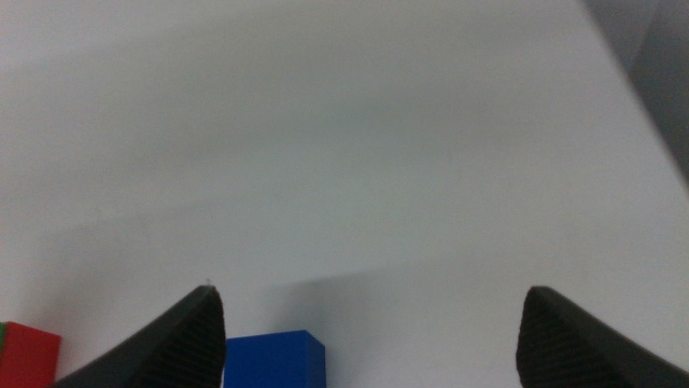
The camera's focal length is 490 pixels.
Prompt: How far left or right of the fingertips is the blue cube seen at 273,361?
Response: left by 4.7 cm

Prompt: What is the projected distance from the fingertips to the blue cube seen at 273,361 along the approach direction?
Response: 13.5 cm

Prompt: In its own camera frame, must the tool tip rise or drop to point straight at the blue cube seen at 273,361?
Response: down

